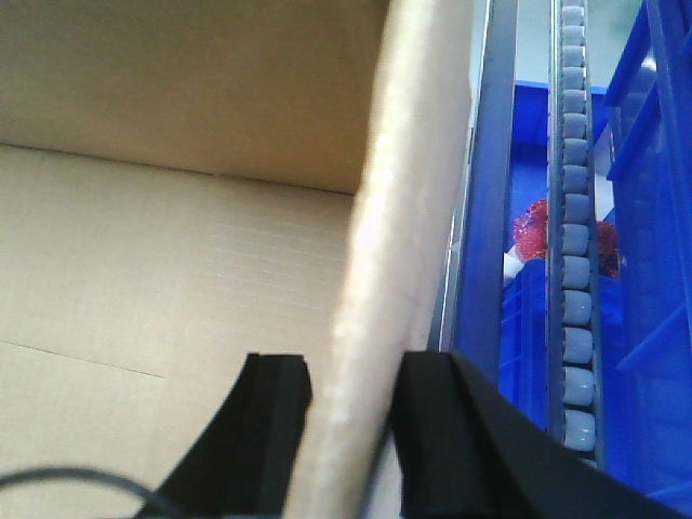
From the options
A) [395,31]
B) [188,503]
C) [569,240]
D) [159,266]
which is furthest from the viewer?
[569,240]

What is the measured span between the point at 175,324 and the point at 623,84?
0.502 m

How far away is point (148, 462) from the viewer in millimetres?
303

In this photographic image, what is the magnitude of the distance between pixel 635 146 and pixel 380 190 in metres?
0.453

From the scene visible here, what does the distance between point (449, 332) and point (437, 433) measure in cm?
29.1

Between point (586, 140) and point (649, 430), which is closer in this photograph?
point (649, 430)

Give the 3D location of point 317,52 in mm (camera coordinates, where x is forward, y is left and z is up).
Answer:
(184, 10, 65)

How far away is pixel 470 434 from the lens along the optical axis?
8.9cm

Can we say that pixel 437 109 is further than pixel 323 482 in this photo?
Yes

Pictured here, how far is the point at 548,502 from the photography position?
2.54 inches

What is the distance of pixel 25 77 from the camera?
24.9 centimetres

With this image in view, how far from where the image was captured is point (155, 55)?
8.32 inches

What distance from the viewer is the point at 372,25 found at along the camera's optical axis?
6.41 inches

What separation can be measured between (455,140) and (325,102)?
8.3cm

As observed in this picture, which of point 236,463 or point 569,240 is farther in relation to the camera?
point 569,240

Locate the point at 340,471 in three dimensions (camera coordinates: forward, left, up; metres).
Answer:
(0.083, 0.001, -0.036)

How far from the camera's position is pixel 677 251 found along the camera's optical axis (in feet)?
1.051

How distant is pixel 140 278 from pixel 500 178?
28.8cm

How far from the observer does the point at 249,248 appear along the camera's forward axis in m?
0.326

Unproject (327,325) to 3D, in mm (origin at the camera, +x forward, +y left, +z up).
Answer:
(308, 10, -49)

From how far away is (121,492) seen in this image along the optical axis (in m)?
0.302

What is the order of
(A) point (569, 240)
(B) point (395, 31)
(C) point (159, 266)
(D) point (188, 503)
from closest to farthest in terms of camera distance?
(D) point (188, 503)
(B) point (395, 31)
(C) point (159, 266)
(A) point (569, 240)

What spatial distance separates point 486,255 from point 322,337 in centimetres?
16.2
